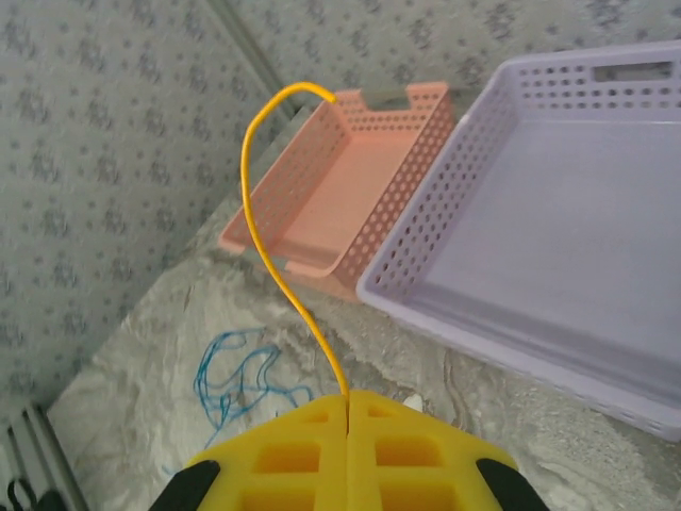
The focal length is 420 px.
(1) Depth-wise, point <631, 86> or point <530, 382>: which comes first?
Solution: point <530, 382>
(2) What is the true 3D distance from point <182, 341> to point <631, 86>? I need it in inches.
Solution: 24.3
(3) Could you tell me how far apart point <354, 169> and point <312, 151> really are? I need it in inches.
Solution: 2.7
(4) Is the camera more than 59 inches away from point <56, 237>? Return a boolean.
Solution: false
